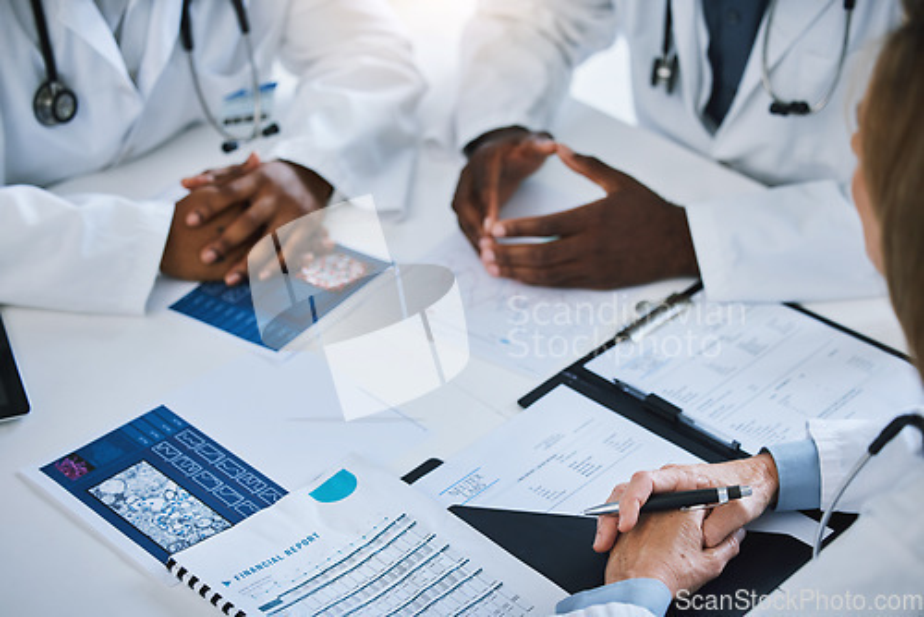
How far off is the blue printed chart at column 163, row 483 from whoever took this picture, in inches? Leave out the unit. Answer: 51.8
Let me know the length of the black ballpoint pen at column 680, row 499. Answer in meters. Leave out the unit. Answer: 0.134
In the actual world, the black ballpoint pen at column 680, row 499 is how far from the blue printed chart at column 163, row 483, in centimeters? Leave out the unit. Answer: 43.8
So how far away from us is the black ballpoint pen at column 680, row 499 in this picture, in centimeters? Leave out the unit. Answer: 123.5
